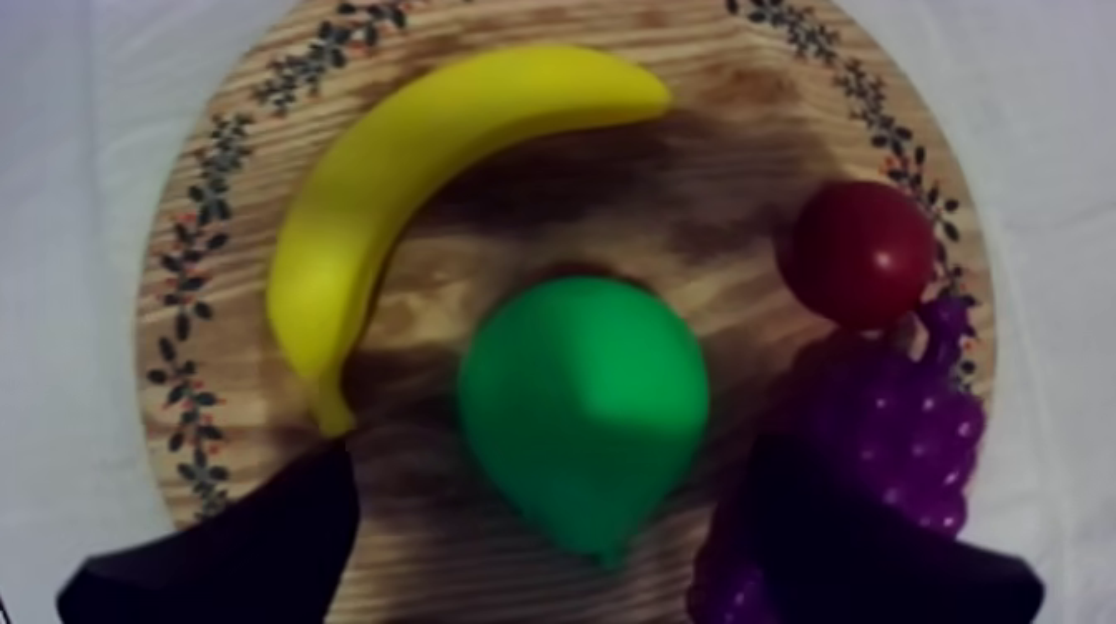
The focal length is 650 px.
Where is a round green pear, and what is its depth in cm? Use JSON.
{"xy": [583, 382], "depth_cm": 15.4}
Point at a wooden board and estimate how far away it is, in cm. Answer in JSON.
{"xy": [648, 203], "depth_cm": 21.1}
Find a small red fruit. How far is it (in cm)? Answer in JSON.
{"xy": [857, 248], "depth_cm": 17.6}
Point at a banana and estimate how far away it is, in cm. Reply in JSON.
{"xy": [517, 93], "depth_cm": 18.2}
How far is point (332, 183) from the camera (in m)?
0.17
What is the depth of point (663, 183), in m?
0.21
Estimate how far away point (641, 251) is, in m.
0.21
